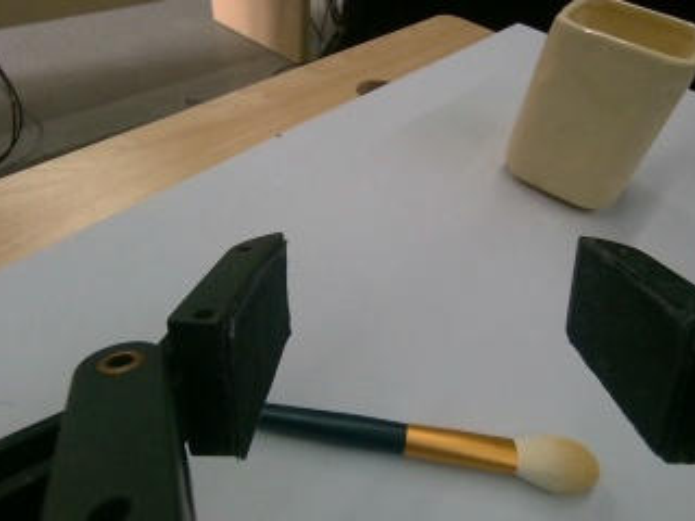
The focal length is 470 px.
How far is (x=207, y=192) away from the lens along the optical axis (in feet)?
0.99

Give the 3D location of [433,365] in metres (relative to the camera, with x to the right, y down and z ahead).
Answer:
(0.042, 0.051, 0.228)

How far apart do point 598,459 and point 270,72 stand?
6.153ft

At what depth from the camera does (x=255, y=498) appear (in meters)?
0.18

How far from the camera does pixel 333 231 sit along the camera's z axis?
0.943 ft

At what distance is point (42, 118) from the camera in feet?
4.97

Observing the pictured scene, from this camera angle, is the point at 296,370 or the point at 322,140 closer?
the point at 296,370

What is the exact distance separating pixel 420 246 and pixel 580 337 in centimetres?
19.0

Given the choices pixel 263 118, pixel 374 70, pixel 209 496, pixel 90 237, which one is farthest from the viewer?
pixel 374 70

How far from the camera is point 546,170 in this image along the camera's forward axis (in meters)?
0.31

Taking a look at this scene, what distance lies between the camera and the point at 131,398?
6.4 cm

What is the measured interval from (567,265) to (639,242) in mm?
66

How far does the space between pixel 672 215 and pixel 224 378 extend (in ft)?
1.19

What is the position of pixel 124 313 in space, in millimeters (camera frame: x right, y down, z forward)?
(-107, 26, 236)

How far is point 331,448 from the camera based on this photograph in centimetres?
19.7

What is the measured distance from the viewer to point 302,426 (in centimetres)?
19.4

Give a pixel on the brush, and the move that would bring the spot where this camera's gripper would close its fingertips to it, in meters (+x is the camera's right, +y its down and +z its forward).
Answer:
(444, 446), offset (0.021, 0.074, 0.079)

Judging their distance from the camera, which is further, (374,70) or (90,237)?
(374,70)
